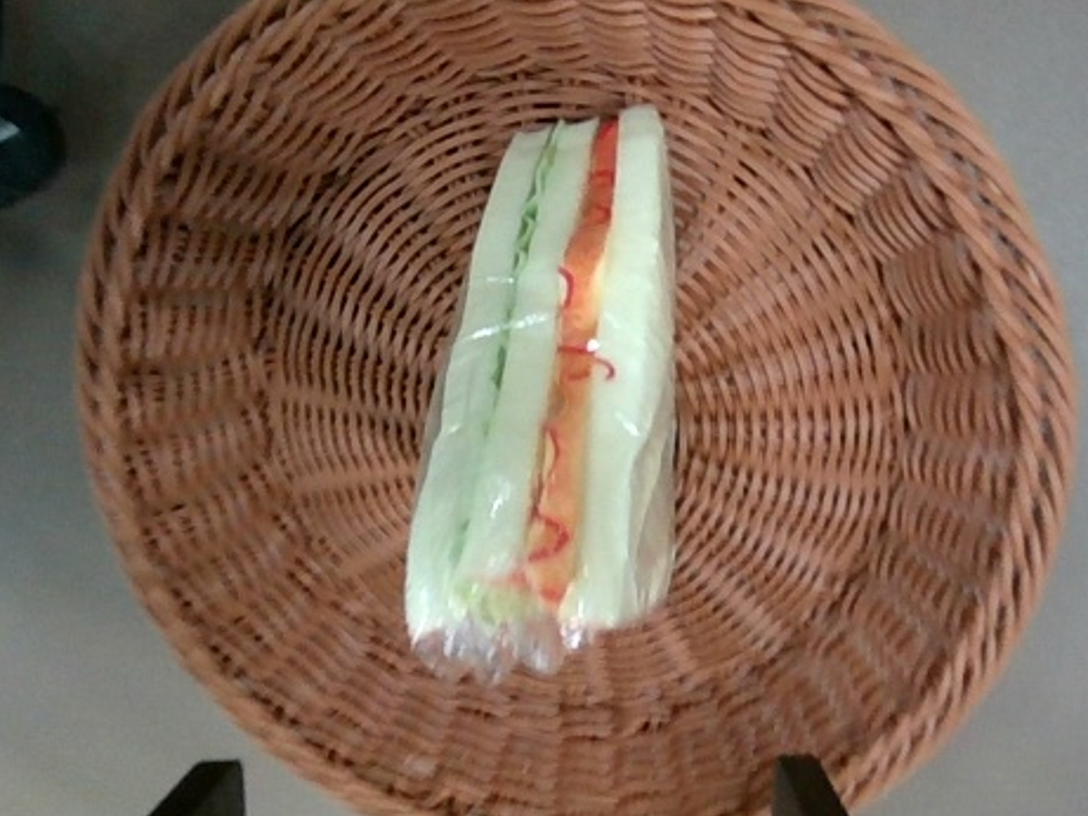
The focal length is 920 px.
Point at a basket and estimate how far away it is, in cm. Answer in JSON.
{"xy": [876, 373], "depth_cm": 28.0}
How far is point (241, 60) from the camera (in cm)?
23.1
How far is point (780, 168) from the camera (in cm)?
26.9
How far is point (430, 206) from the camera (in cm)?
27.8
